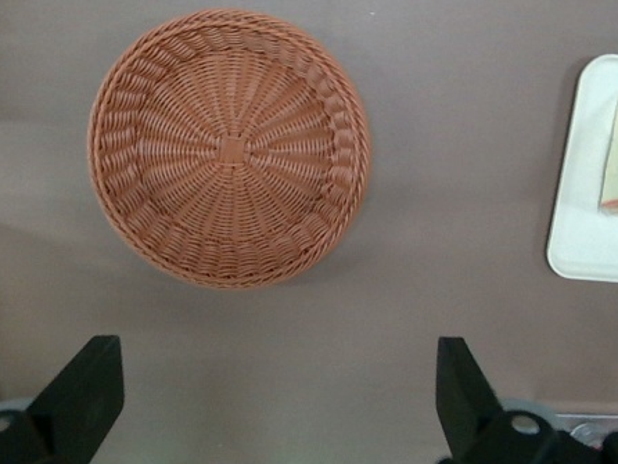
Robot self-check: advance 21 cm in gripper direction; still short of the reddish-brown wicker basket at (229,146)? Yes.
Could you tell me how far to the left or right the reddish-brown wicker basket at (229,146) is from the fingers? Left 9.0 cm.
